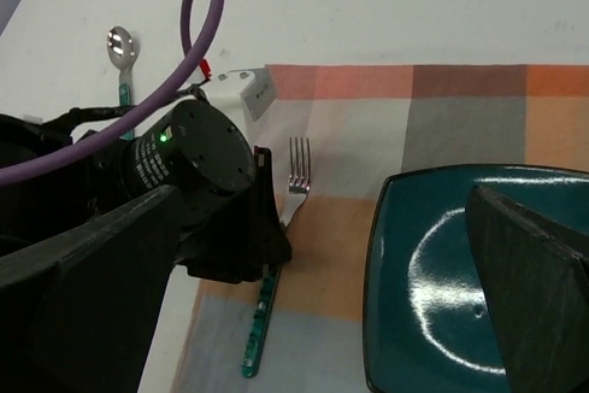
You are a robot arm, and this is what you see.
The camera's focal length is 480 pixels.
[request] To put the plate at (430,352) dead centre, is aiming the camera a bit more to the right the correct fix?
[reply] yes
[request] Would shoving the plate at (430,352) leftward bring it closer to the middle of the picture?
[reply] yes
